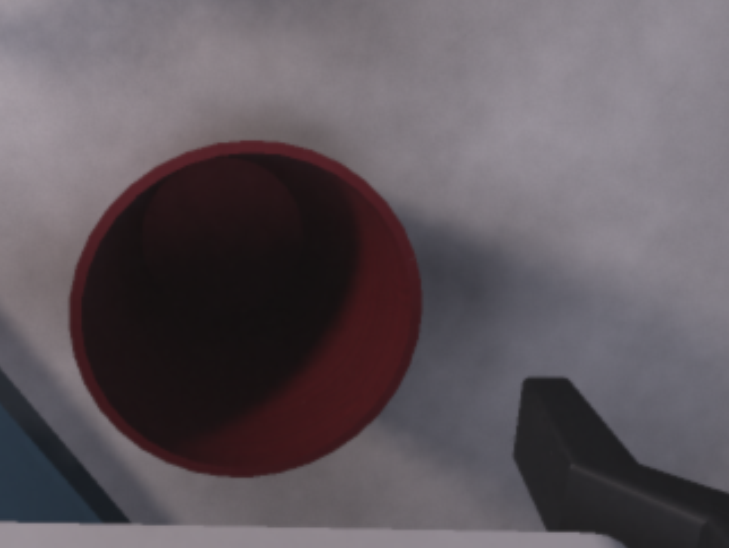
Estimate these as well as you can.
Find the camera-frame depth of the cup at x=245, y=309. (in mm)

~303 mm

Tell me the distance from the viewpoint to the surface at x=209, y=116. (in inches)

~11.2 in

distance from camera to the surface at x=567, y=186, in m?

~0.325 m

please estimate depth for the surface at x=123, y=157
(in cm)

~28.2 cm

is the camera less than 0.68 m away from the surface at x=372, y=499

yes

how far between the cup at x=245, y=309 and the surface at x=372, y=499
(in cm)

~10.0 cm

